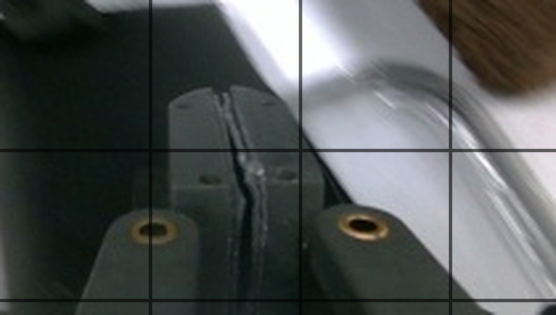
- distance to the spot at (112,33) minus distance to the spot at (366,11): -1.0 inches.
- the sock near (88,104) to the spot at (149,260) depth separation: 4.0 inches.
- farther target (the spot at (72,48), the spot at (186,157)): The spot at (72,48).
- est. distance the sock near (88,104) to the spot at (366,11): 3.9 inches.
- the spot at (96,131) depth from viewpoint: 6.0 inches.
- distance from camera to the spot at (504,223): 6.7 inches.
